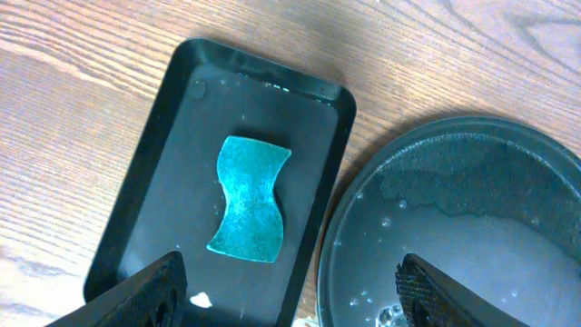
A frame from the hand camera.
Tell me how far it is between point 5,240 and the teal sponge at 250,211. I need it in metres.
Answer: 0.243 m
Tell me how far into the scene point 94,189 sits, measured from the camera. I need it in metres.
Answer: 0.300 m
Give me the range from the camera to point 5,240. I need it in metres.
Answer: 0.287 m
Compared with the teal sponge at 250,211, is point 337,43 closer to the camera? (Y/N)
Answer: N
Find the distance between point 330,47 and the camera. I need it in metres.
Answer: 0.339 m
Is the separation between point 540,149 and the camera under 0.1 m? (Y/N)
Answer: N
